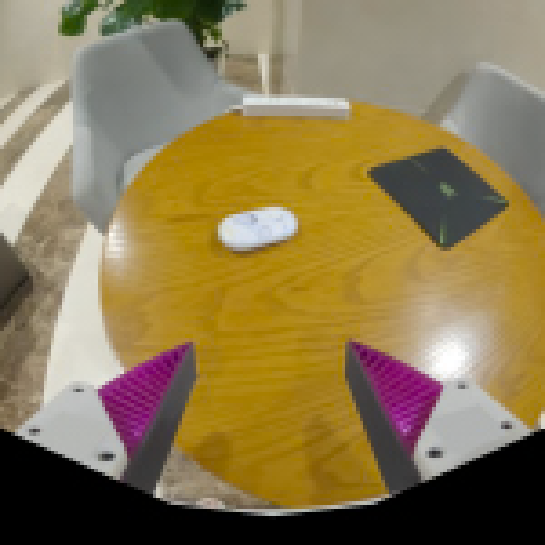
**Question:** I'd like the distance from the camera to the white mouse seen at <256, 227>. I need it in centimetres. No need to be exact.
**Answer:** 41 cm

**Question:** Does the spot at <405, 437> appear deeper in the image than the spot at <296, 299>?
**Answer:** no

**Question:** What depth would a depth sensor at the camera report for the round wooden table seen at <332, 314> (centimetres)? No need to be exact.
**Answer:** 37 cm

